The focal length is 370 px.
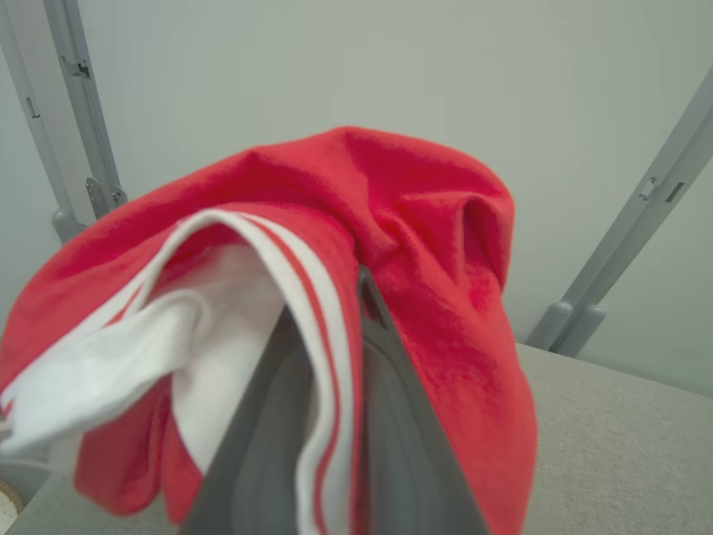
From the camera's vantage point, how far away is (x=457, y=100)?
0.54m

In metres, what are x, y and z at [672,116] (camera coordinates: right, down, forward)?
(0.426, -0.204, 0.503)

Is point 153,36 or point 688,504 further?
point 153,36

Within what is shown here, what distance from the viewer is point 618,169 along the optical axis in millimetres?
557

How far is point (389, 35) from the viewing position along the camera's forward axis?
1.666 ft

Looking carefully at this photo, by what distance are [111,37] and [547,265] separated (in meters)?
0.87

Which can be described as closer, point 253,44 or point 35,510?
point 35,510

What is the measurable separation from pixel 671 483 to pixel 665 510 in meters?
0.03

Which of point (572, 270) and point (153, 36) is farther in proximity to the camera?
point (572, 270)

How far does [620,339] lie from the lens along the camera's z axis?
75.6 centimetres

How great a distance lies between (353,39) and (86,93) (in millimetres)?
532

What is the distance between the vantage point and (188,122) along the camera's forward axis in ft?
2.13

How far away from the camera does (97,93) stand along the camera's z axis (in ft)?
2.12

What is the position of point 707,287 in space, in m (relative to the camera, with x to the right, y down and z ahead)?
(0.598, 0.035, 0.649)

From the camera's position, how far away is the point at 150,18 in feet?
1.80

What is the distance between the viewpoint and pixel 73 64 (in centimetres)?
59.9

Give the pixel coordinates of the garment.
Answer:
(412, 223)

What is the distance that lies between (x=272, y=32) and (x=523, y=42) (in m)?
0.36
